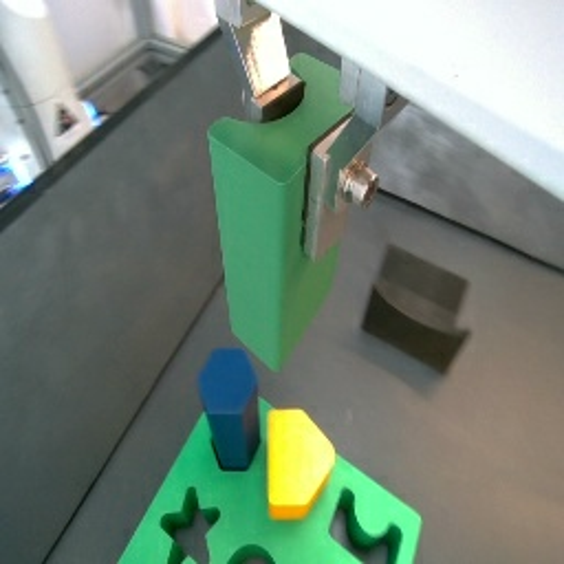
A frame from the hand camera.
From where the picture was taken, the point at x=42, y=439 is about 35.3 cm away.
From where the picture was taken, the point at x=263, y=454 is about 35.5 cm away.
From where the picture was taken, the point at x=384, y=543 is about 35.0 cm away.
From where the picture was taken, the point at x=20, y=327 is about 35.0 cm away.
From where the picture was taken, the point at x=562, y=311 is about 50.3 cm away.
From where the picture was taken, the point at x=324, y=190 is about 12.2 cm away.
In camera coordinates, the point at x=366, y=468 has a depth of 39.7 cm.
